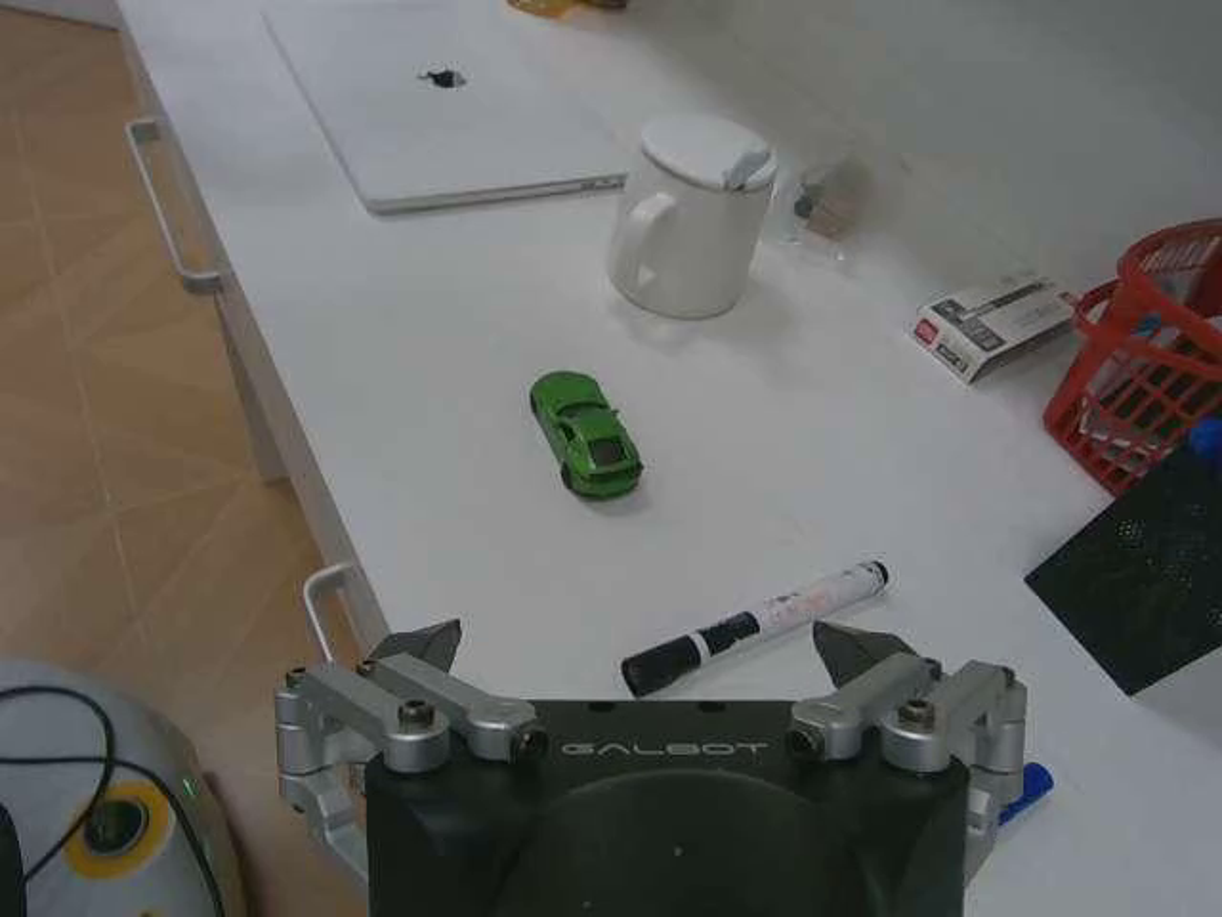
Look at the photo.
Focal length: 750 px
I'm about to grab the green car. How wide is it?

0.04 metres

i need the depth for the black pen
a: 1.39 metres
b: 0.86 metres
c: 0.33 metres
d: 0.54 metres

c

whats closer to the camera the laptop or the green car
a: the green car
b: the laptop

a

